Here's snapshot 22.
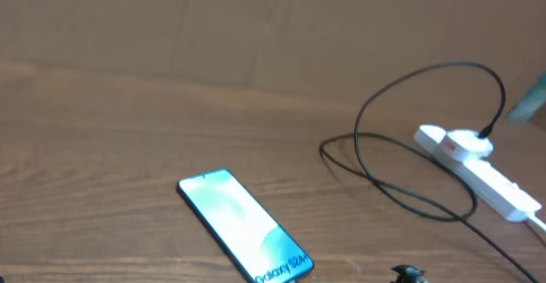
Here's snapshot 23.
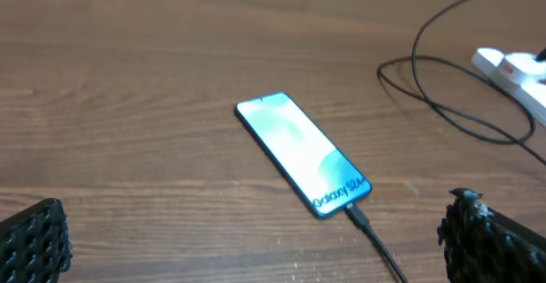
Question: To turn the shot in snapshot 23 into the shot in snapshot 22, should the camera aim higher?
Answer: yes

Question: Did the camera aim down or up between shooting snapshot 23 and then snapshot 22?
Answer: up

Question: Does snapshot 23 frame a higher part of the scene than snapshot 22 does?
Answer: no

